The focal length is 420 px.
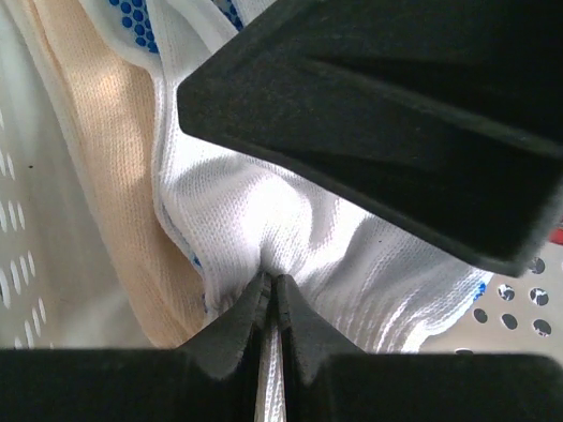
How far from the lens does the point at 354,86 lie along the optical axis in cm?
7.9

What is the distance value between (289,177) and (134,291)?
2.44 inches

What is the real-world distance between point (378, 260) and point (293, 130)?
0.229 feet

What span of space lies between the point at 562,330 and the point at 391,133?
6.35 inches

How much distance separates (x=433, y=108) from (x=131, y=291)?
104 millimetres

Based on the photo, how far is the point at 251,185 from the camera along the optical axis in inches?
5.20

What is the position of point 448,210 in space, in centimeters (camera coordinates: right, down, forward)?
(3.0, 0.0, 7.7)

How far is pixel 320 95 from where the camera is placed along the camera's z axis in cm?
8.3

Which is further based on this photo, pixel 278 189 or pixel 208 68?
pixel 278 189

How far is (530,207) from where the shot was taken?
67 mm

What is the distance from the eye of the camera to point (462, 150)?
74mm

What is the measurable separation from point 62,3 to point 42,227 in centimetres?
7.2

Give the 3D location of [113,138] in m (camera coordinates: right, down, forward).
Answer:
(-0.052, -0.022, 0.131)

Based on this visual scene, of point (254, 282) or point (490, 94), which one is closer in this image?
point (490, 94)

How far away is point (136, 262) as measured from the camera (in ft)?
0.42

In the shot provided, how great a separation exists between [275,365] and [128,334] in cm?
6.4

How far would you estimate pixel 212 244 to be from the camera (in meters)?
0.12

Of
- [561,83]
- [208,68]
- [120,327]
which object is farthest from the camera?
[120,327]

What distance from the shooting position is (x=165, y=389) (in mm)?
32

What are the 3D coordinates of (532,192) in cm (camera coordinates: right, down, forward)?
(3.9, -0.3, 6.6)

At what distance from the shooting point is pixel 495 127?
6.8 cm

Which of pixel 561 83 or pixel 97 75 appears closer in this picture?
pixel 561 83

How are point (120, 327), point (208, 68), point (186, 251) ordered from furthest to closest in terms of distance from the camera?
point (120, 327)
point (186, 251)
point (208, 68)
